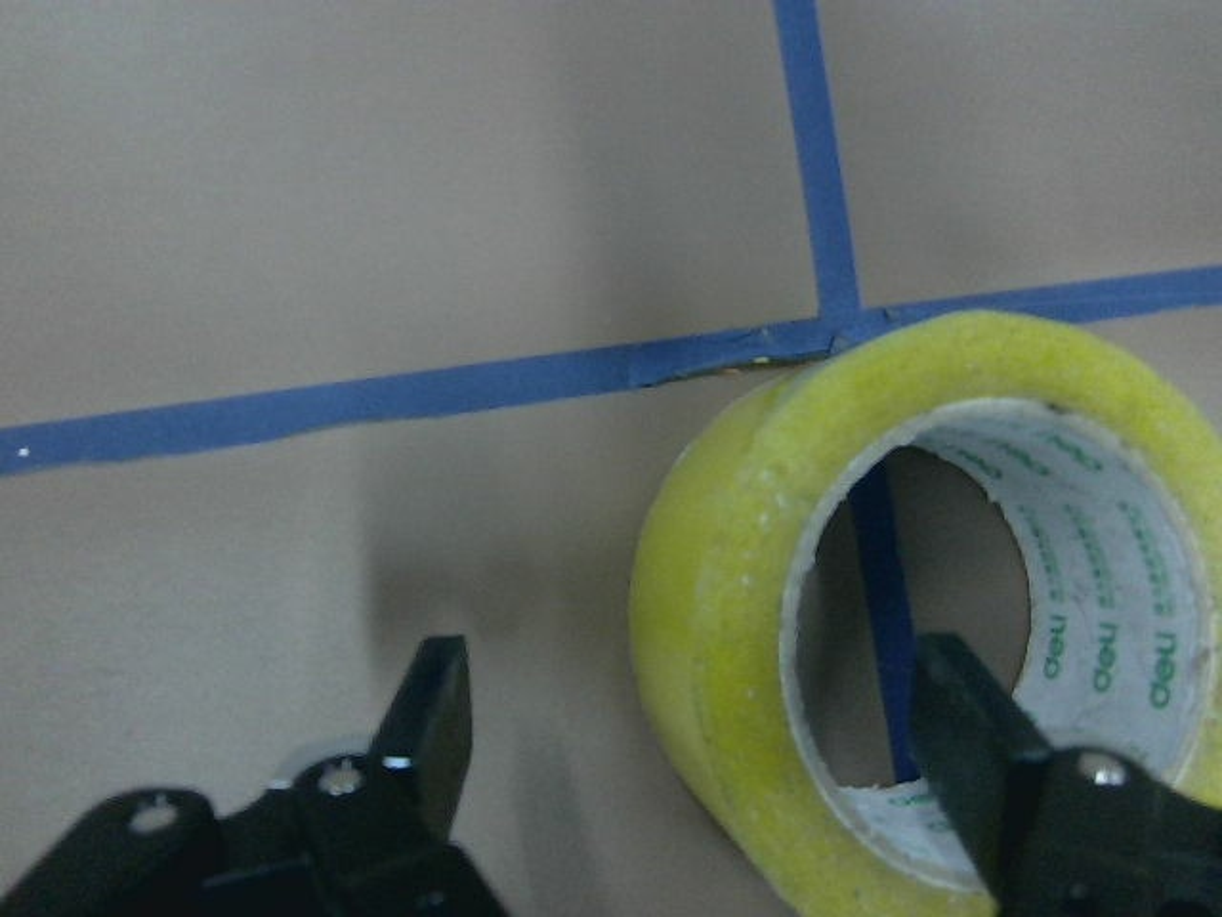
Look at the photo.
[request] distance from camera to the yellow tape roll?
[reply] The depth is 16.6 centimeters.
